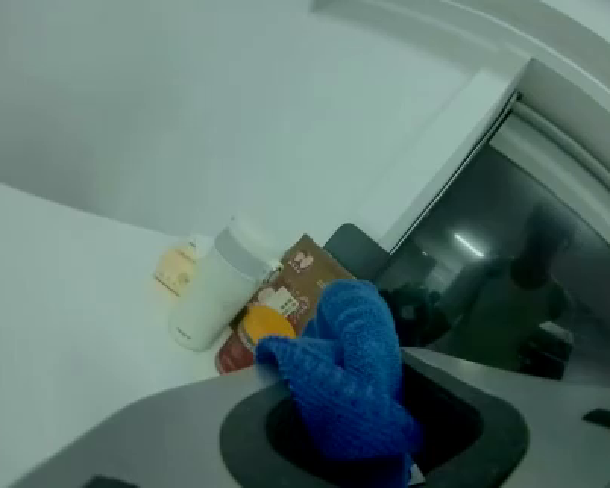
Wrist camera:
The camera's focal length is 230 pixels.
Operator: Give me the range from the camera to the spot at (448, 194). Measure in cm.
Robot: 24.6
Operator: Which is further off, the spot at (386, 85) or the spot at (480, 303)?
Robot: spot at (386, 85)
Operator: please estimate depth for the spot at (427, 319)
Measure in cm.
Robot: 22.9
